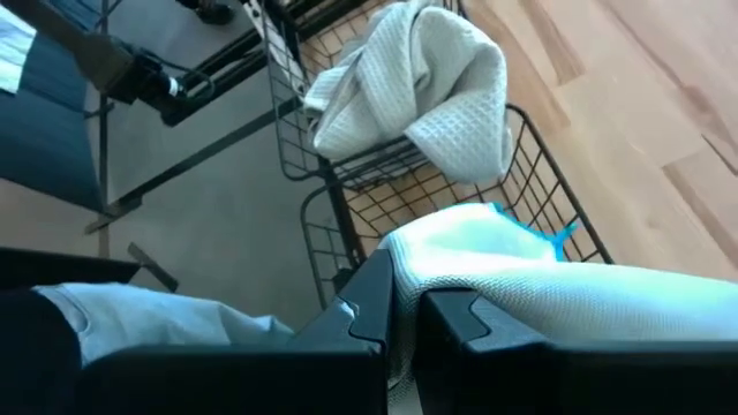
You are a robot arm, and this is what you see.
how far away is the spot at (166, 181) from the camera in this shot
2004 millimeters
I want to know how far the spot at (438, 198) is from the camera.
444 millimeters
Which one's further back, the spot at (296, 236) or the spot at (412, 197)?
The spot at (296, 236)
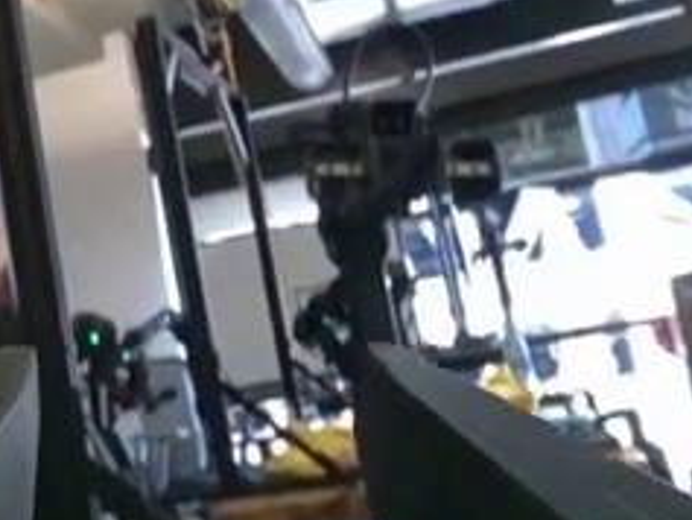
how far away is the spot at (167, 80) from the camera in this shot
2322 millimeters
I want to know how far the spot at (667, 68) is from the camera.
4991 millimeters
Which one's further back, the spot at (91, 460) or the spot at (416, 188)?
The spot at (416, 188)
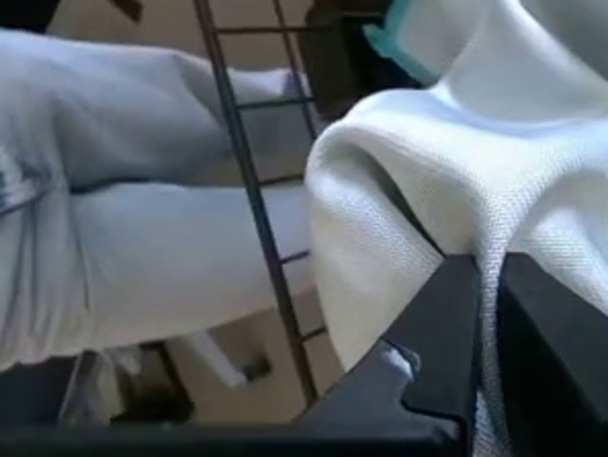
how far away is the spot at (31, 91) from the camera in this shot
661 millimeters
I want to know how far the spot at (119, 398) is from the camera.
1992 millimeters
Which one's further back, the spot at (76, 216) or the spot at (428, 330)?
The spot at (76, 216)
